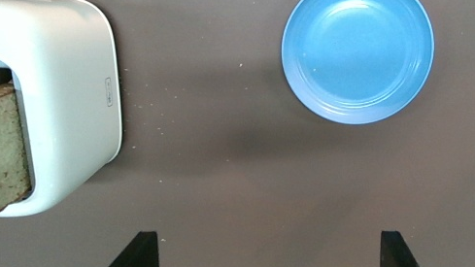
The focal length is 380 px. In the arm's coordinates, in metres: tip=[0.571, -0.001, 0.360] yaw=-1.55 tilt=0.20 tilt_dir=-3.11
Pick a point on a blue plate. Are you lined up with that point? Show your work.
Blue plate: at (359, 37)
Going straight down, the gripper lands at: (285, 69)
Error right in the image ≈ 0.100 m
Error up in the image ≈ 0.038 m
Image right, in the arm's axes = (cos(yaw), sin(yaw)) = (cos(-1.55), sin(-1.55)) = (0.021, -1.000)
Image up, in the arm's axes = (-sin(yaw), cos(yaw)) = (1.000, 0.021)
Move = error right × image right + error up × image up = 0.100 × (0.021, -1.000) + 0.038 × (1.000, 0.021) = (0.040, -0.099) m
Target = tip + move = (0.571, -0.001) + (0.040, -0.099) = (0.611, -0.100) m
Distance to move = √(0.040² + (-0.099)²) = 0.107 m
Lined up (within 0.02 m)? 0.107 ≥ 0.02, so no
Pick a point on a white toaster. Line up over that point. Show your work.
White toaster: at (52, 38)
Going straight down, the gripper lands at: (285, 69)
Error right in the image ≈ -0.228 m
Error up in the image ≈ 0.062 m
Image right, in the arm's axes = (cos(yaw), sin(yaw)) = (cos(-1.55), sin(-1.55)) = (0.021, -1.000)
Image up, in the arm's axes = (-sin(yaw), cos(yaw)) = (1.000, 0.021)
Move = error right × image right + error up × image up = -0.228 × (0.021, -1.000) + 0.062 × (1.000, 0.021) = (0.057, 0.229) m
Target = tip + move = (0.571, -0.001) + (0.057, 0.229) = (0.628, 0.228) m
Distance to move = √(0.057² + 0.229²) = 0.236 m
Lined up before the move (within 0.02 m)? 0.236 ≥ 0.02, so no
